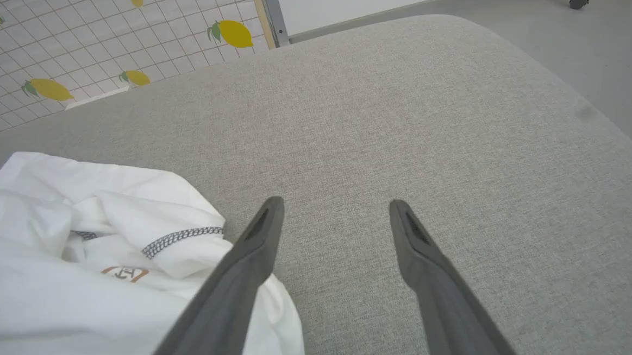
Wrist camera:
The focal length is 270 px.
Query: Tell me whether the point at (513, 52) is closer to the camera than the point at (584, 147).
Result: No
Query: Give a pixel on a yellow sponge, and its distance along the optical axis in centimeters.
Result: Not visible
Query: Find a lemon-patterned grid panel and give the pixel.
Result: (49, 89)
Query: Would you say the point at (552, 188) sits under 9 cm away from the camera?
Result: No
